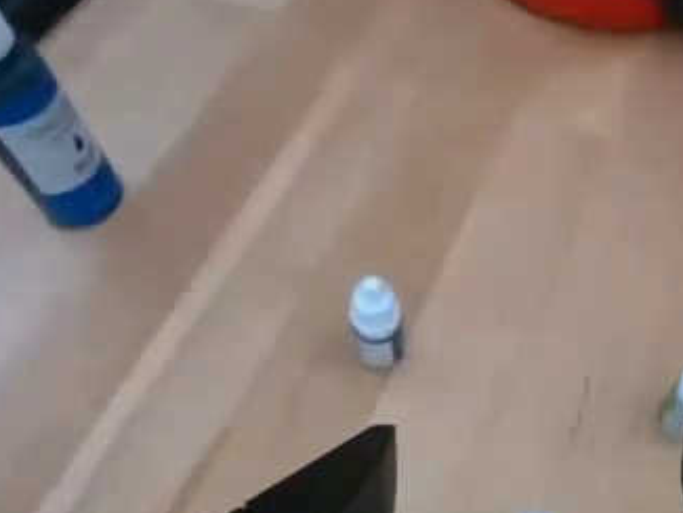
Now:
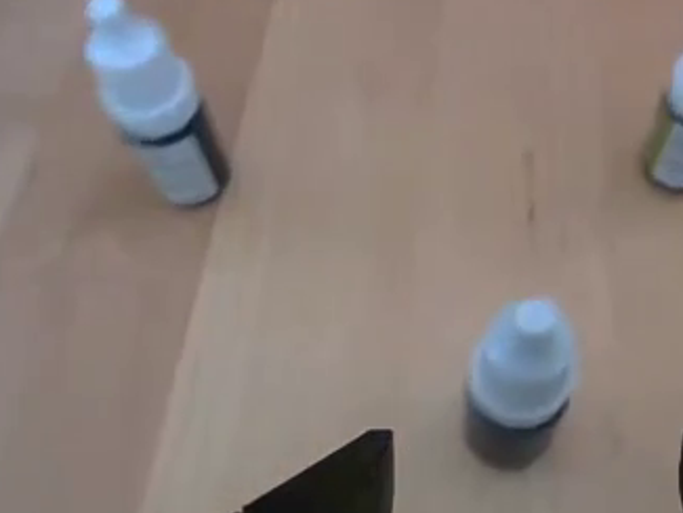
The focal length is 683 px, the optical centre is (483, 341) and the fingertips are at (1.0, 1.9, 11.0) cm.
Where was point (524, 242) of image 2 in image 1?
[563, 450]
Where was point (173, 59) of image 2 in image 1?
[394, 306]
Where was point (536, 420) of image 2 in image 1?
out of view
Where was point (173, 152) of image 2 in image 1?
[378, 347]
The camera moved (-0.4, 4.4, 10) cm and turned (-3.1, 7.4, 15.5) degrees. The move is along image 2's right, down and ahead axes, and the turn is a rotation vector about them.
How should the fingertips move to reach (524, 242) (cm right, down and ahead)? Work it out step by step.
Same point in image 1: (563, 450)
Lens distortion: small
Without the rotation = (563, 450) rotated by (3.1, -7.4, -15.5) degrees = (496, 399)
Disparity in y = 399 - 242 = 157 px
Pixels from centre = 399 - 341 = 58 px
Depth = (focal length * move down - pixels from centre * move ahead) / disparity = (683 * 4.4 - 58 * 10) / 157 = (3005.2 - 580) / 157 = 2425.2 / 157 = 15.4 cm
Right of the camera = (x - centre x) * depth / focal length = (524 - 483) * 15.4 / 683 = 0.9 cm
Down from the camera = (y - centre y) * depth / focal length = (242 - 341) * 15.4 / 683 = -2.2 cm
Offset = (right, down, depth) - fingertips = (0.9, -2.2, 15.4) - (1.0, 1.9, 11.0) = (-0.1, -4.1, 4.4) cm
If I closed now, would that point be between the fingertips? no
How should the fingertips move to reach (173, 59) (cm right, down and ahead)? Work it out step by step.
Same point in image 1: (394, 306)
Lens distortion: small
Without the rotation = (394, 306) rotated by (3.1, -7.4, -15.5) degrees = (291, 306)
Disparity in y = 306 - 59 = 247 px
Pixels from centre = 306 - 341 = -35 px
Depth = (focal length * move down - pixels from centre * move ahead) / disparity = (683 * 4.4 - (-35) * 10) / 247 = (3005.2 - (-350)) / 247 = 3355.2 / 247 = 13.6 cm
Right of the camera = (x - centre x) * depth / focal length = (173 - 483) * 13.6 / 683 = -6.2 cm
Down from the camera = (y - centre y) * depth / focal length = (59 - 341) * 13.6 / 683 = -5.6 cm
Offset = (right, down, depth) - fingertips = (-6.2, -5.6, 13.6) - (1.0, 1.9, 11.0) = (-7.2, -7.5, 2.6) cm
If I closed now, would that point be between the fingertips? no
